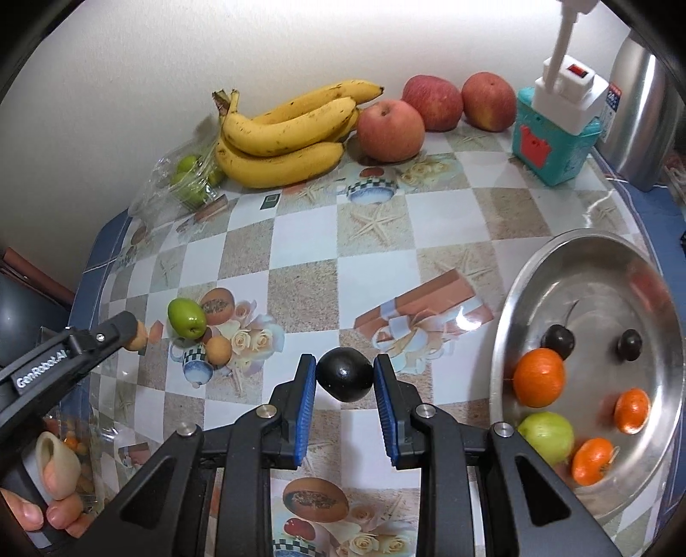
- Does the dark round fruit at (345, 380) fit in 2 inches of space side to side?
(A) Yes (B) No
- (A)
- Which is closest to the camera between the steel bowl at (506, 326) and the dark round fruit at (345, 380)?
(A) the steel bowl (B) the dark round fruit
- (B)
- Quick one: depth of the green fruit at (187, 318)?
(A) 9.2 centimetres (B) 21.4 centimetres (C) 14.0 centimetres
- (B)
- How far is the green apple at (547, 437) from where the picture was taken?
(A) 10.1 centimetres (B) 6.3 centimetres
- (A)
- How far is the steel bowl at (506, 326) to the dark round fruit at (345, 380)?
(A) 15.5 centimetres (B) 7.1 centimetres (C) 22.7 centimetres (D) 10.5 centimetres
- (D)
